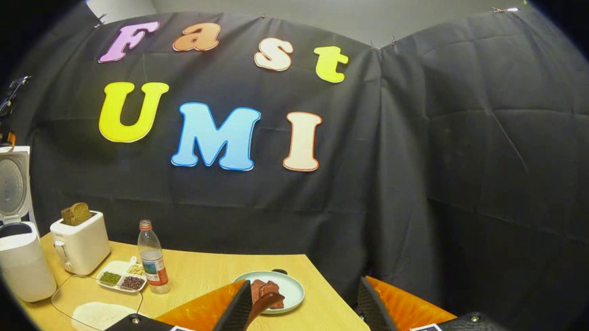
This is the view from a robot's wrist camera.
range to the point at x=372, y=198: 34.5 in
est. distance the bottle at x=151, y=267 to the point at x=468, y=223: 36.7 in
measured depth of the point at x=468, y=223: 20.8 in
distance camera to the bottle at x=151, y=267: 14.8 in
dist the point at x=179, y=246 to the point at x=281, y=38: 49.0 in
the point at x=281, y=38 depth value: 39.2 in
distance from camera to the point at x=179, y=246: 30.1 in
